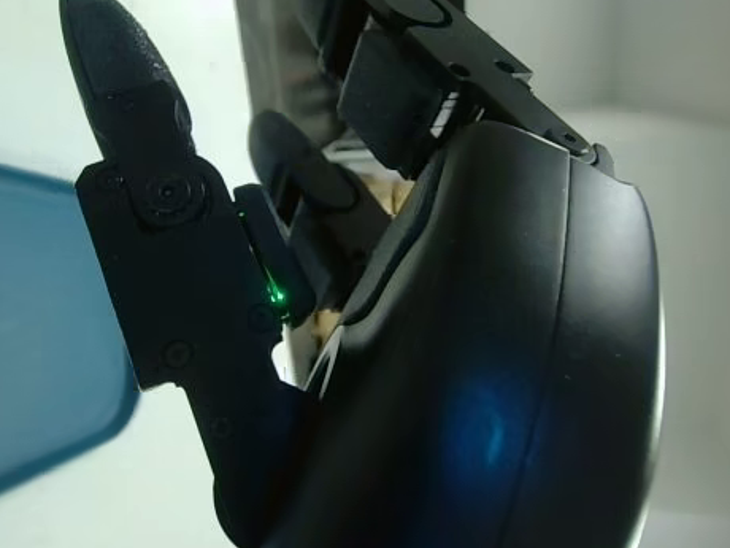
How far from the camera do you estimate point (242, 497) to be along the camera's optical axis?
6.7 centimetres

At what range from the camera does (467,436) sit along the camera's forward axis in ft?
0.179

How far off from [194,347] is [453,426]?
38 mm

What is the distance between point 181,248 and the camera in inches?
2.78

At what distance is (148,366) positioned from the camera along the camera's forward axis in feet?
0.223

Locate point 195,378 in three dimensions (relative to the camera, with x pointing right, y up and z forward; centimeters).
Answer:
(-2.4, -1.5, 6.9)

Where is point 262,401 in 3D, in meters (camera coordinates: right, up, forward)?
(-0.015, -0.018, 0.069)

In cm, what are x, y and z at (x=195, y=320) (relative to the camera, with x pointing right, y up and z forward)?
(-2.5, -0.7, 7.0)

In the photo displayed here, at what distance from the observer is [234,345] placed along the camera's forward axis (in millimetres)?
70

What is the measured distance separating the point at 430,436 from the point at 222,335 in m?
0.033

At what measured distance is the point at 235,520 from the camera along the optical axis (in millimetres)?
67

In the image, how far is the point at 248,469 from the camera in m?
0.068

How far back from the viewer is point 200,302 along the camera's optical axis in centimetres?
7.0

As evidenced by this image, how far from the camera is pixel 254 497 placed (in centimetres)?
6.7
